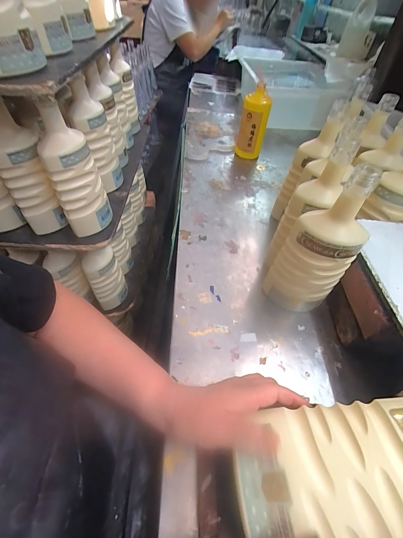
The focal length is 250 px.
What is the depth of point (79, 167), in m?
0.413
